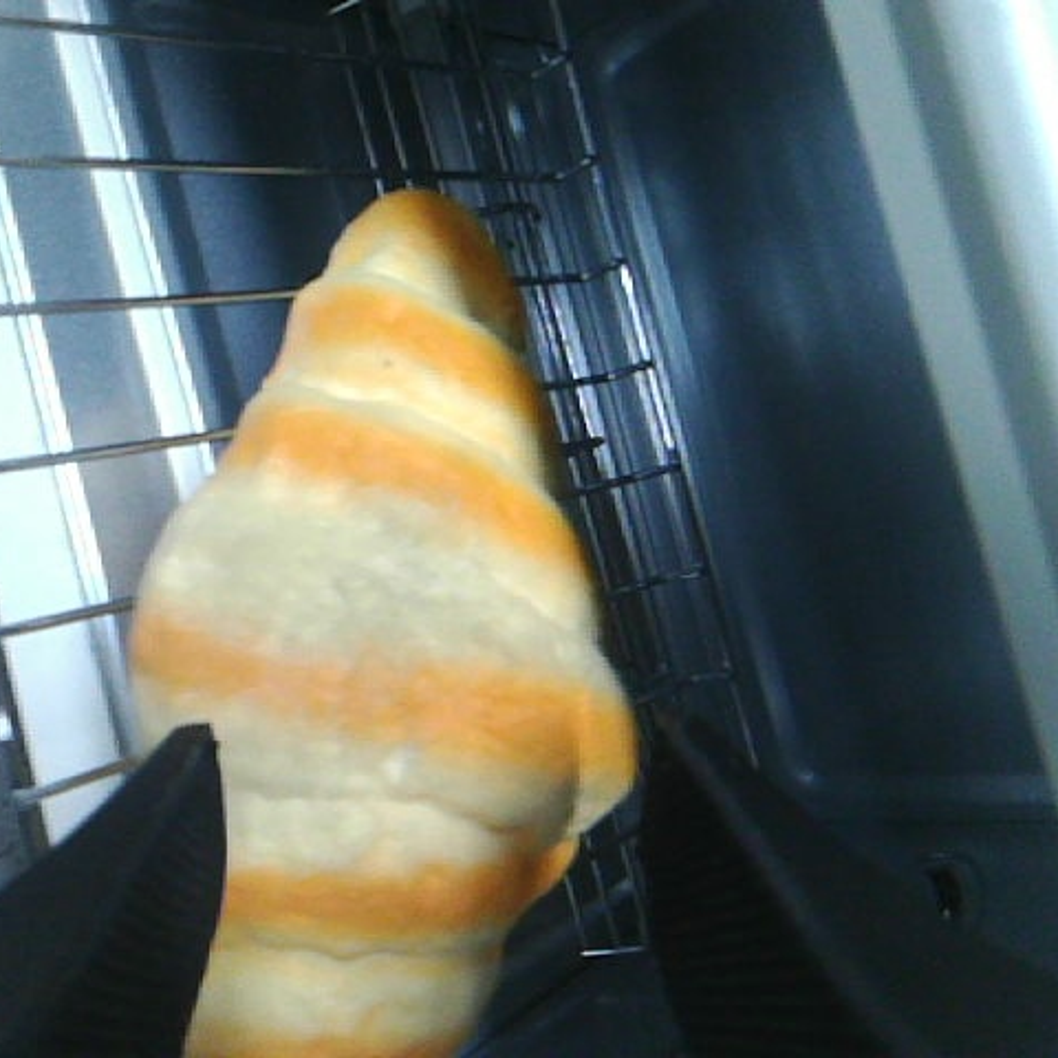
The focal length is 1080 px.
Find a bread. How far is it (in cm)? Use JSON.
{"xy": [366, 605], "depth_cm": 15.3}
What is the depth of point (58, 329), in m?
0.233
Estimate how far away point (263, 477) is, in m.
0.165
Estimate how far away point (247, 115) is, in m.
0.290
